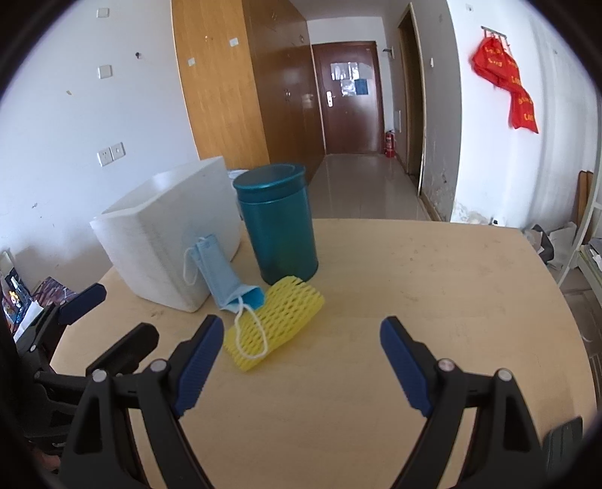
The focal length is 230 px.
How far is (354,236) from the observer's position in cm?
37.5

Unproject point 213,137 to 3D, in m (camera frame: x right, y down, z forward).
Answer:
(-0.643, -0.867, 1.435)

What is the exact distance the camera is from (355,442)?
5.55 inches

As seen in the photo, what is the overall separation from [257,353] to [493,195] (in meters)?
1.691

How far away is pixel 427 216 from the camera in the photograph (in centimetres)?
174.4

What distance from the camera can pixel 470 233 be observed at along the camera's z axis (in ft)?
1.095

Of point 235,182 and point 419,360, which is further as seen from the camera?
point 235,182

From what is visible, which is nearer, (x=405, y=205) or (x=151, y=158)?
(x=151, y=158)

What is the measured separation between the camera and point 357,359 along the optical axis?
207mm

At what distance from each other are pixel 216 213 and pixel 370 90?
3750mm

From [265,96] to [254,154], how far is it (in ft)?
1.462

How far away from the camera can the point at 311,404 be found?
17.7cm

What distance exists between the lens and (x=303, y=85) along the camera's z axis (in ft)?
7.254

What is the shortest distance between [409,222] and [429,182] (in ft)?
5.691

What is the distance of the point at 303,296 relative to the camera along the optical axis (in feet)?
0.776

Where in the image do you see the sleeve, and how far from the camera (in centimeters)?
(274, 327), 21.7 centimeters

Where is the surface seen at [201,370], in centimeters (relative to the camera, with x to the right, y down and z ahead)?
(-4.1, 4.7, 8.0)

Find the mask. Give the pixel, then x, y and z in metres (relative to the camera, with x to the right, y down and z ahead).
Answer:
(222, 274), at (-0.101, 0.024, 0.281)
